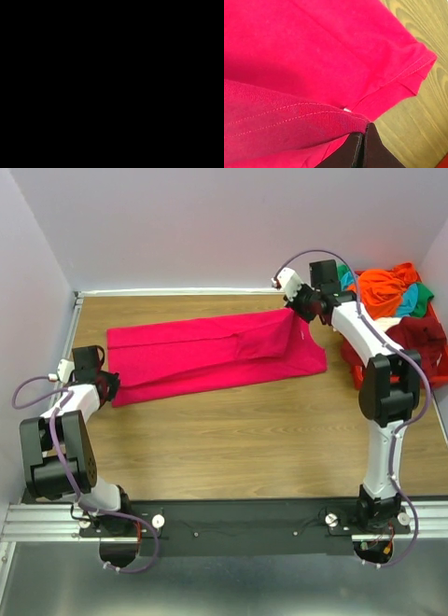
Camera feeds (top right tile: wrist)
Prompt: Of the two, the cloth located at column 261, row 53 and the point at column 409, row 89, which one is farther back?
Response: The point at column 409, row 89

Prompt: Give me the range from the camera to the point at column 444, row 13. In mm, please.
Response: 301 millimeters

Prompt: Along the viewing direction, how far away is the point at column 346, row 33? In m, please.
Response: 0.259 meters

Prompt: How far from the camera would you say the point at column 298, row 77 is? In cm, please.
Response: 25.5 centimeters

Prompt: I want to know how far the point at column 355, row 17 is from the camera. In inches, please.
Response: 10.3 inches

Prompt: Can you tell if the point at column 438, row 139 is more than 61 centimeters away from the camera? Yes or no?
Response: No

